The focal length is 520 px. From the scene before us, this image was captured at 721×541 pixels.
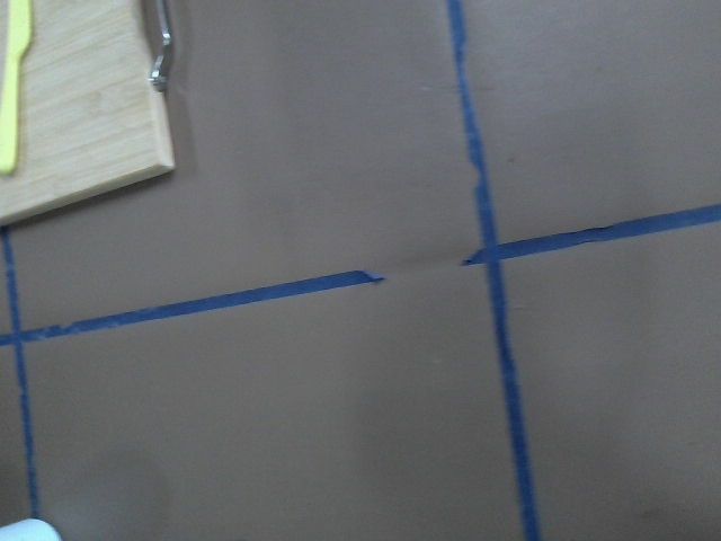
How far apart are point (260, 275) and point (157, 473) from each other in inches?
6.96

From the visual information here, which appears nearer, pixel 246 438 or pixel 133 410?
pixel 246 438

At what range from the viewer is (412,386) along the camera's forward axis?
352 mm

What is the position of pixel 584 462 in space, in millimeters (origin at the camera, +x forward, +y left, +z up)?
(324, -138, -121)

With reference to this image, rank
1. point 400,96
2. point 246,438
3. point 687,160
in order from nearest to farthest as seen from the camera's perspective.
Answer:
point 687,160, point 400,96, point 246,438

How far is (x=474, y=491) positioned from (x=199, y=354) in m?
0.220

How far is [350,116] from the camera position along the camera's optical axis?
36.8 centimetres

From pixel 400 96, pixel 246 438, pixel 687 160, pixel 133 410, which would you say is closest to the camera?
pixel 687 160

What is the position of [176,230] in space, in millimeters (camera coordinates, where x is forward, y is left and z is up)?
(403, 144, 30)

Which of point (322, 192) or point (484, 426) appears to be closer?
point (484, 426)

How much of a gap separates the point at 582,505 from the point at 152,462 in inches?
12.24

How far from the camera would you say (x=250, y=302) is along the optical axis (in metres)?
0.385

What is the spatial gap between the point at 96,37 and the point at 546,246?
379 millimetres

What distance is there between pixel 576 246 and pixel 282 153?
21.2 cm

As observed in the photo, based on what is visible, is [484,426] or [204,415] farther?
[204,415]

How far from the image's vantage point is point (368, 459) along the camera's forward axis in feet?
1.179

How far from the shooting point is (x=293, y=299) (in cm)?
37.6

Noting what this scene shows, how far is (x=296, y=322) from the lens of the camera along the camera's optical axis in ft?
1.231

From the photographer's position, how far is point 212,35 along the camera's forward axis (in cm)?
39.8

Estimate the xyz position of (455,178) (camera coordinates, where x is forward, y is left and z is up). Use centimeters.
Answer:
(34.8, -6.3, 6.0)

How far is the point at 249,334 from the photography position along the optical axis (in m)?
0.385

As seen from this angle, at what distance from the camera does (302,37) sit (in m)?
0.378

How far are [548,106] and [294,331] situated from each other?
0.750ft
